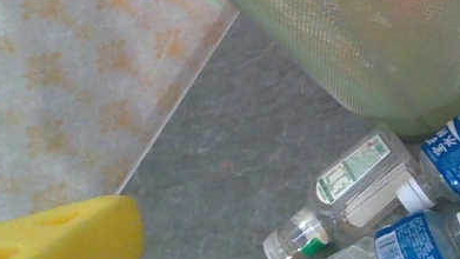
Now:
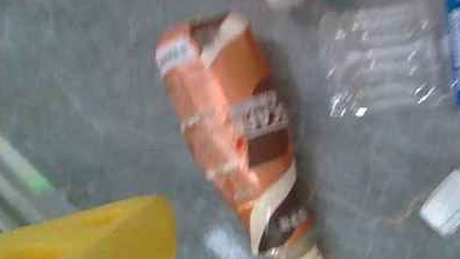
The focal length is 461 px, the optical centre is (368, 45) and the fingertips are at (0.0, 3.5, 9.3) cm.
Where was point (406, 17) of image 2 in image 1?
[352, 252]
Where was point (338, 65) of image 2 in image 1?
out of view
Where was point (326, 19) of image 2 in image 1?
out of view
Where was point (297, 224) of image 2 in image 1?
out of view
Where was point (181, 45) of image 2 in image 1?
out of view
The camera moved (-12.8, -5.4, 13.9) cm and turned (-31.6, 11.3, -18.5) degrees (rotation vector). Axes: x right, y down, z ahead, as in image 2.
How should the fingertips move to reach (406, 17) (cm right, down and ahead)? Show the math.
In image 1: (352, 252)
Lens distortion: small
With the camera's turn undone = (352, 252) rotated by (31.6, -11.3, 18.5) degrees = (241, -39)
Disparity in x = 241 − 406 = -165 px
Pixels from centre = 241 − 368 = -127 px
Depth = (focal length × move right − pixels from centre × move ahead) ÷ disparity = (461 × (-12.8) − (-127) × 13.9) ÷ (-165) = (-5900.8 − (-1765.3)) ÷ (-165) = -4135.5 ÷ (-165) = 25.1 cm
Right of the camera = (x − centre x) × depth ÷ focal length = (406 − 368) × 25.1 ÷ 461 = 2.1 cm
Down from the camera = (y − centre y) × depth ÷ focal length = (17 − 45) × 25.1 ÷ 461 = -1.5 cm
Offset = (right, down, depth) − fingertips = (2.1, -1.5, 25.1) − (0.0, 3.5, 9.3) = (2.1, -5.0, 15.8) cm
Between the fingers? no
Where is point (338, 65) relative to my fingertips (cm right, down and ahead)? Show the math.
In image 1: out of view, so can't triangulate
Estimated depth ≈ 24.2 cm
Right of the camera = (x − centre x) × depth ÷ focal length = (338 − 368) × 24.2 ÷ 461 = -1.6 cm
Down from the camera = (y − centre y) × depth ÷ focal length = (65 − 45) × 24.2 ÷ 461 = 1.0 cm
Offset = (right, down, depth) − fingertips = (-1.6, 1.0, 24.2) − (0.0, 3.5, 9.3) = (-1.6, -2.5, 14.9) cm
Between the fingers? no
